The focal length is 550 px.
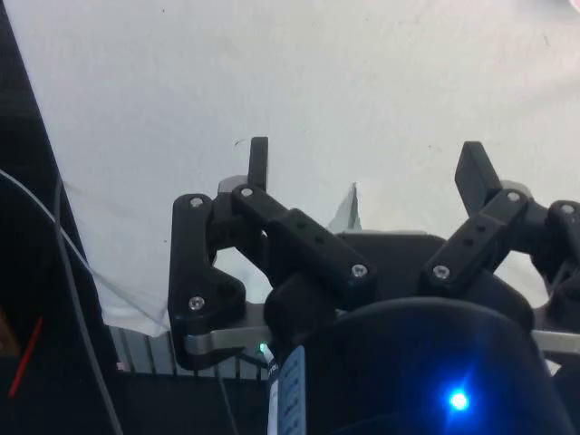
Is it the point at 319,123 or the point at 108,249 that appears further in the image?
the point at 108,249

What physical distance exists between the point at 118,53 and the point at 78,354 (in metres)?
0.685

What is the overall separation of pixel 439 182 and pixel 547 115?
14.1 cm

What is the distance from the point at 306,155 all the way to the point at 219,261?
0.787 ft

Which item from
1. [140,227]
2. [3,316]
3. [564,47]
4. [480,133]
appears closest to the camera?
[564,47]

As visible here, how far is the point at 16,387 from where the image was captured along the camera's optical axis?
3.463 feet

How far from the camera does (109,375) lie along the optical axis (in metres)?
1.072

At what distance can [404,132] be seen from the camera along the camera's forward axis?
640mm

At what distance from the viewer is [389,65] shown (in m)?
0.581

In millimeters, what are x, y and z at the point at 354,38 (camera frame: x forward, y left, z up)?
(562, -64, 191)

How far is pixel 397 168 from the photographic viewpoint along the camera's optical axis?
0.677m

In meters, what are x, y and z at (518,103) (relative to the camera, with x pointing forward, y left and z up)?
(0.607, -0.248, 0.135)

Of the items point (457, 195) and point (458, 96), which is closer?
point (458, 96)

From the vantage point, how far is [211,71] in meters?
0.596

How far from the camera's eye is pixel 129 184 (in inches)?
28.31

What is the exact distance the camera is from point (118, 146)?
0.675m

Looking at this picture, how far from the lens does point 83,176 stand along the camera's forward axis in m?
0.713

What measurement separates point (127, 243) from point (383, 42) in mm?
460

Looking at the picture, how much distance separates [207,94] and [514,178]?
1.250ft

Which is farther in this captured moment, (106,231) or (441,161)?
(106,231)

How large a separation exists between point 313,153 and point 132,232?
0.294m

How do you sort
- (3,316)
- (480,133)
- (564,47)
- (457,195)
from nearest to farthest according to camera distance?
(564,47)
(480,133)
(457,195)
(3,316)

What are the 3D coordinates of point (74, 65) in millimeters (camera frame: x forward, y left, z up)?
(600, 234, 174)
